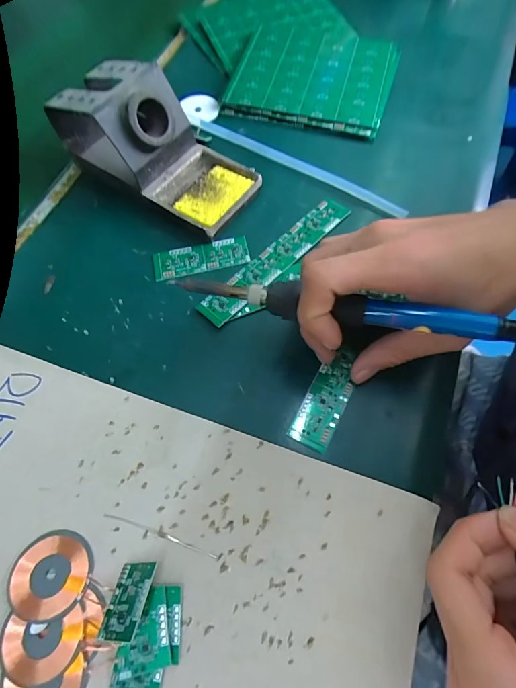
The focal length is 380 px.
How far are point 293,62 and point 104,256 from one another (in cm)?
27.5

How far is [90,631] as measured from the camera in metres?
0.192

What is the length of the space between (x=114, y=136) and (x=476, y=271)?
0.250m

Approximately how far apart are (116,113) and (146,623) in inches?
12.25

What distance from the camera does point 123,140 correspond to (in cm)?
27.2

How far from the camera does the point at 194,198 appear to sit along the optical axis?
0.977 feet

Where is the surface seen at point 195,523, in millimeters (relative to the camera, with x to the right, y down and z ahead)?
(-35, 101, 215)

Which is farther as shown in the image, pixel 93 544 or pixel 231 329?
pixel 231 329

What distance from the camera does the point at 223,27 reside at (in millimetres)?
407

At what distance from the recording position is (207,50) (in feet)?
1.336

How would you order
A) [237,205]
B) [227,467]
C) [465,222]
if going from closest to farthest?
1. [465,222]
2. [227,467]
3. [237,205]

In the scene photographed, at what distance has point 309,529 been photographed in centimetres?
21.1

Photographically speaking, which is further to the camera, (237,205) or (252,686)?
(237,205)

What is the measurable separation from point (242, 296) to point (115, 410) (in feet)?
0.358

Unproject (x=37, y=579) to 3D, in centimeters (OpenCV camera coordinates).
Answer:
(-11.6, 12.4, 20.0)

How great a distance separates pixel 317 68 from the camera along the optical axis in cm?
36.5

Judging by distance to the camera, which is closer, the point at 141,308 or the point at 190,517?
the point at 190,517

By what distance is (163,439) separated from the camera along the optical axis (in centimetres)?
23.4

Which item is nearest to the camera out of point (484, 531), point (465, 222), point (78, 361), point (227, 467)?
point (484, 531)

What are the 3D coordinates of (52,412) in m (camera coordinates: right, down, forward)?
(-0.133, 0.044, 0.244)

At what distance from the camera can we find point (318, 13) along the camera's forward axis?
16.50 inches

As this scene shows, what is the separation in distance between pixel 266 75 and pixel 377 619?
0.435 m

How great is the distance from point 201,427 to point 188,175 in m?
0.211
